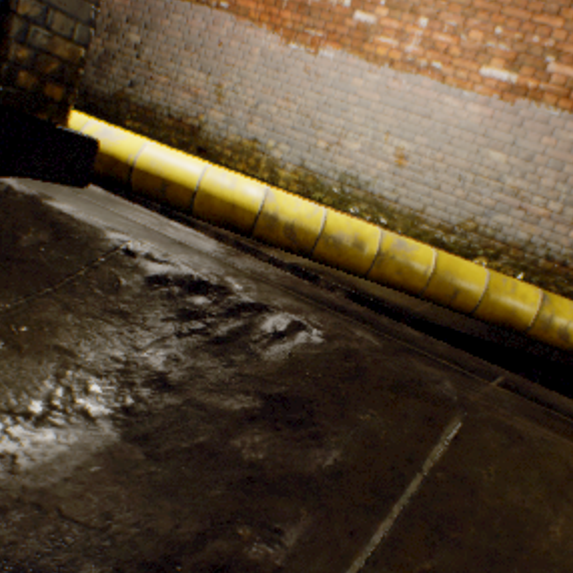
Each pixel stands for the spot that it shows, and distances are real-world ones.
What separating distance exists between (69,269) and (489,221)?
5.47m

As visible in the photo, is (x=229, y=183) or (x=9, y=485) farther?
(x=229, y=183)

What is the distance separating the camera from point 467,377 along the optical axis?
81.3 inches

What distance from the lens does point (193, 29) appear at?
8448mm

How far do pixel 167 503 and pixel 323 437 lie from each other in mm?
459

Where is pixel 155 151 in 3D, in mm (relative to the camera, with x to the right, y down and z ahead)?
(-965, -958, 4947)

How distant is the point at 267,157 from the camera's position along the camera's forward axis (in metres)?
7.97

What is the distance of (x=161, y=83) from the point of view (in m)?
8.68

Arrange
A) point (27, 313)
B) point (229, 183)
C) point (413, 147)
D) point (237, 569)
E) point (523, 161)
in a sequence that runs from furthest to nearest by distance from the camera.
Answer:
point (413, 147) > point (523, 161) > point (229, 183) > point (27, 313) > point (237, 569)

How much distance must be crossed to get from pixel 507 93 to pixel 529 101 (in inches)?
9.4

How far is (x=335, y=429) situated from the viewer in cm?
163

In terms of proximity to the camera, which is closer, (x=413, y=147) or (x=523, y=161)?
(x=523, y=161)

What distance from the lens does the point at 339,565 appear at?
1.24 metres

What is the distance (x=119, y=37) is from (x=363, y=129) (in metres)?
3.75

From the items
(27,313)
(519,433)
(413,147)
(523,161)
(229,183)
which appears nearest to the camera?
(519,433)

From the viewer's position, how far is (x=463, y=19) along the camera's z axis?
6.88 meters

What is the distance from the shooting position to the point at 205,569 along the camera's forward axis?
1147 mm

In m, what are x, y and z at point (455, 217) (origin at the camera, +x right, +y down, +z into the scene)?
(1.81, -0.69, 6.92)

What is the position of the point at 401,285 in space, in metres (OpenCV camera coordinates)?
(0.92, 0.02, 5.12)

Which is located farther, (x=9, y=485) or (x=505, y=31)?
(x=505, y=31)

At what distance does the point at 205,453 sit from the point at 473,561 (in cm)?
65

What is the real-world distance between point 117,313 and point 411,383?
0.90 meters

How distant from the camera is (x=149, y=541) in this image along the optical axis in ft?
3.87
